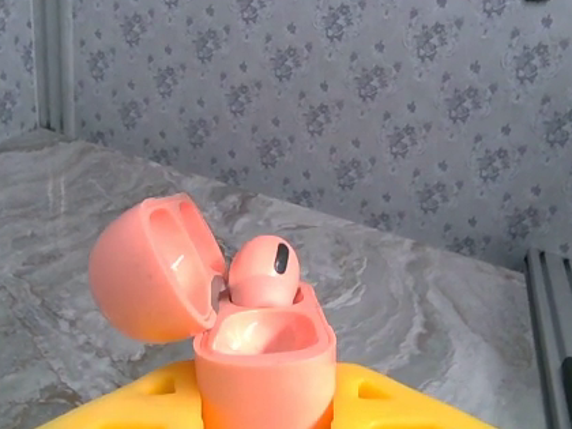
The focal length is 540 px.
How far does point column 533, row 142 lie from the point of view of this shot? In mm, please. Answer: 669
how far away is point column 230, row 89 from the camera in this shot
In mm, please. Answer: 756
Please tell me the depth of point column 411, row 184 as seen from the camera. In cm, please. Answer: 73.8
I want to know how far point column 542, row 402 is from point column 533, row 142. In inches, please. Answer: 12.8
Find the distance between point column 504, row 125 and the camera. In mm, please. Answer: 671
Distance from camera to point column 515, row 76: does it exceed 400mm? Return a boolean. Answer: True
